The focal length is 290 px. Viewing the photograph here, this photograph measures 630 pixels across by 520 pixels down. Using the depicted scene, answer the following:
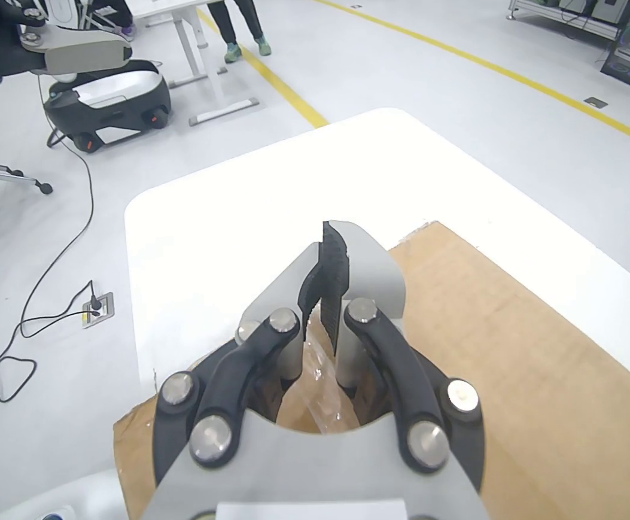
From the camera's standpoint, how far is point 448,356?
154mm

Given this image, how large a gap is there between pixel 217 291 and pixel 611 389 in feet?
1.247

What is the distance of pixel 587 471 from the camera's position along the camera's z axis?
4.55 inches

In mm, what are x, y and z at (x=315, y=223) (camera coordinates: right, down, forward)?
(-4, -53, 434)

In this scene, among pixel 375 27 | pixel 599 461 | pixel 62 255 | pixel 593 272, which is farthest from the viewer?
pixel 375 27

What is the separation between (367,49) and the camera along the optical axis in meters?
2.261

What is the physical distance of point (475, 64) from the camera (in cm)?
193.4

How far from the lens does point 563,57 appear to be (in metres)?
1.922

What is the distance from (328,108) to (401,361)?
197.3cm

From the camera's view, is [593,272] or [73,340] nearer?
[593,272]

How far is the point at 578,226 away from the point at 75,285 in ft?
6.839

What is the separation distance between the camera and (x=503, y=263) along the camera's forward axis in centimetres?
36.0

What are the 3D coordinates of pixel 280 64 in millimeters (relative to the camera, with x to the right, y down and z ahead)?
(-301, -1601, 2260)

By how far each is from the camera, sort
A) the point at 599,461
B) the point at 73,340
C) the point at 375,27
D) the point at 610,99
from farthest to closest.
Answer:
the point at 375,27 > the point at 610,99 > the point at 73,340 > the point at 599,461

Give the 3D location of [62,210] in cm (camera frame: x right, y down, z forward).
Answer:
(-132.6, -25.5, 147.1)

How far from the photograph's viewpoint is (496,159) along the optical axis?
1343 mm

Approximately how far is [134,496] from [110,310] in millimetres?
1197

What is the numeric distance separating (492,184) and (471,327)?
1.245 ft

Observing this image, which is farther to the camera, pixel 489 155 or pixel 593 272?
pixel 489 155

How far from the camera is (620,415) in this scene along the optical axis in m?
0.125

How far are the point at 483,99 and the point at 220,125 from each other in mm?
1674

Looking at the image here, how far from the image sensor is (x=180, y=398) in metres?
0.069
